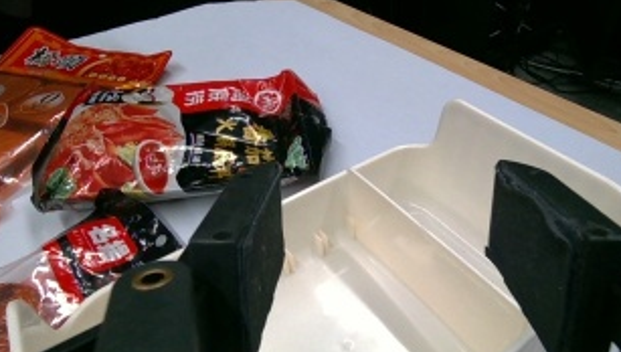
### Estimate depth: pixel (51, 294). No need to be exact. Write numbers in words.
Twenty-six centimetres

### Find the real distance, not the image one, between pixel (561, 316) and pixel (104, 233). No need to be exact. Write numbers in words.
Twenty-nine centimetres

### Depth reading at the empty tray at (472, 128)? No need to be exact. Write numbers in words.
Twenty-five centimetres

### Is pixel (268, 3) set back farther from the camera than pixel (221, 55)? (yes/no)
Yes

